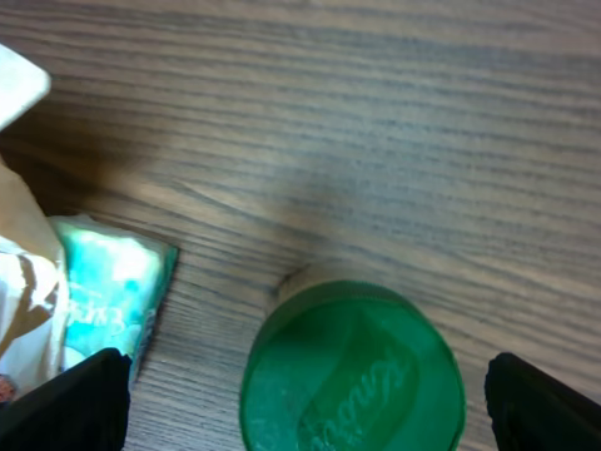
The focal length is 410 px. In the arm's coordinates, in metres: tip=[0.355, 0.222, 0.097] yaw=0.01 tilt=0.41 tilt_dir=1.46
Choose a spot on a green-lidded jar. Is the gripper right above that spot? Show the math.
Green-lidded jar: pixel (353, 387)
Where the gripper would land: (314, 352)
Error right in the picture: about 0.010 m
Error up in the picture: about -0.009 m
Picture right, in the arm's axes = (cos(yaw), sin(yaw)) = (cos(0.01), sin(0.01)) = (1.000, 0.010)
Picture up, in the arm's axes = (-sin(yaw), cos(yaw)) = (-0.010, 1.000)
Move = error right * picture right + error up * picture up = 0.010 * (1.000, 0.010) + (-0.009) * (-0.010, 1.000) = (0.010, -0.009) m
New position = tip + move = (0.355, 0.222) + (0.010, -0.009) = (0.365, 0.213) m
Length of the move = sqrt(0.010^2 + (-0.009)^2) = 0.013 m
Lined up (within 0.02 m)? 0.013 < 0.02, so yes
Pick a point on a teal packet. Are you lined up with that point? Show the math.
Teal packet: pixel (119, 262)
Where the gripper would land: (314, 352)
Error right in the picture: about -0.079 m
Error up in the picture: about 0.018 m
Picture right, in the arm's axes = (cos(yaw), sin(yaw)) = (cos(0.01), sin(0.01)) = (1.000, 0.010)
Picture up, in the arm's axes = (-sin(yaw), cos(yaw)) = (-0.010, 1.000)
Move = error right * picture right + error up * picture up = -0.079 * (1.000, 0.010) + 0.018 * (-0.010, 1.000) = (-0.079, 0.017) m
New position = tip + move = (0.355, 0.222) + (-0.079, 0.017) = (0.276, 0.239) m
Length of the move = sqrt((-0.079)^2 + 0.017^2) = 0.081 m
Lined up (within 0.02 m)? 0.081 >= 0.02, so no
